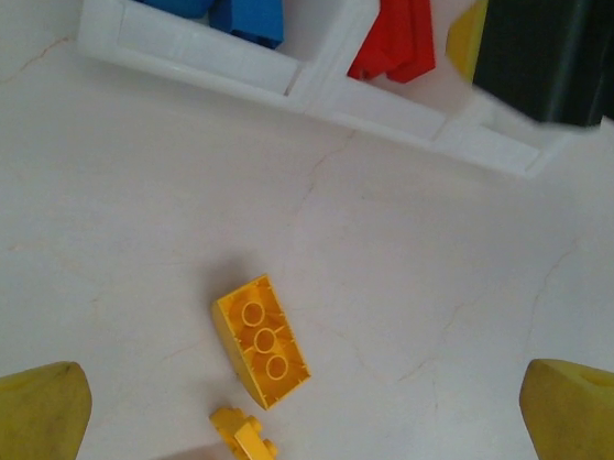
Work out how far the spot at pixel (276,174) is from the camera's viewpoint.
approx. 26.9 cm
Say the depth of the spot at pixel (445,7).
approx. 31.6 cm
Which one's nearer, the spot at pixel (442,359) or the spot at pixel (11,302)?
the spot at pixel (11,302)
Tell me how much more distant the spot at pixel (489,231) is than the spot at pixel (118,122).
approx. 16.9 cm
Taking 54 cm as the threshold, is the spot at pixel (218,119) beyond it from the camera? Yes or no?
no
